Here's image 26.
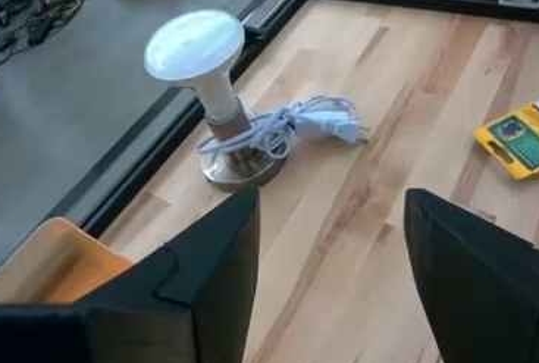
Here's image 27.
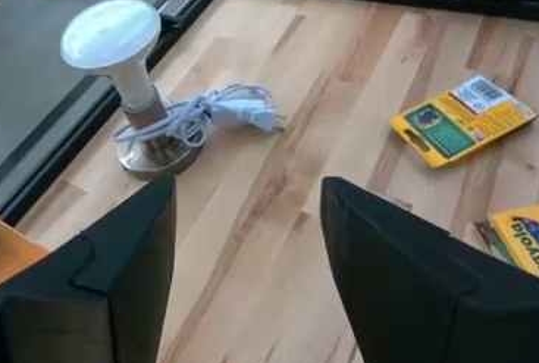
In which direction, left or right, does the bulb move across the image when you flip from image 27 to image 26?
right
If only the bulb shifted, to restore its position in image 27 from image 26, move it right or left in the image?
left
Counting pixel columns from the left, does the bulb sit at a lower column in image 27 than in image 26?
yes
